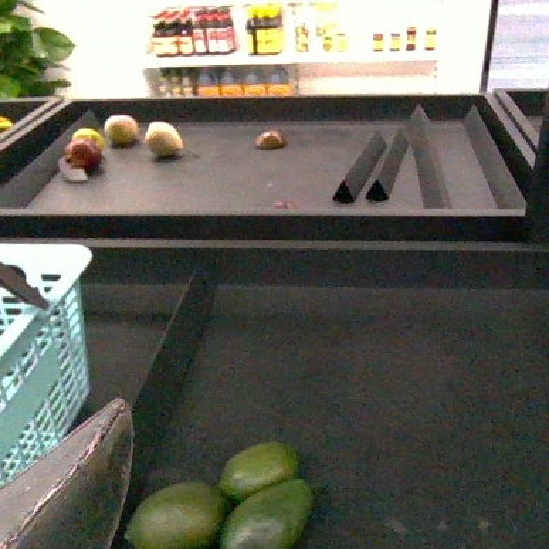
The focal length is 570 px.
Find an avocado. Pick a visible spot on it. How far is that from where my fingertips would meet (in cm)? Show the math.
Where the fingertips would meet: at (361, 424), depth ~ 10.0 cm
Avocado: at (264, 525), depth ~ 49.9 cm
Forward = object depth - fingertip depth = 49.9 - 10.0 = 39.9 cm
Right of the fingertips ~ -5.4 cm
Down from the fingertips ~ 17.9 cm
Distance = sqrt(forward**2 + right**2 + down**2) = sqrt(39.9**2 + (-5.4)**2 + 17.9**2) = 44.1 cm
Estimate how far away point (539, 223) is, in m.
0.851
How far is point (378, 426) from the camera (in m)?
0.644
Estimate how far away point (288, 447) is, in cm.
58.7
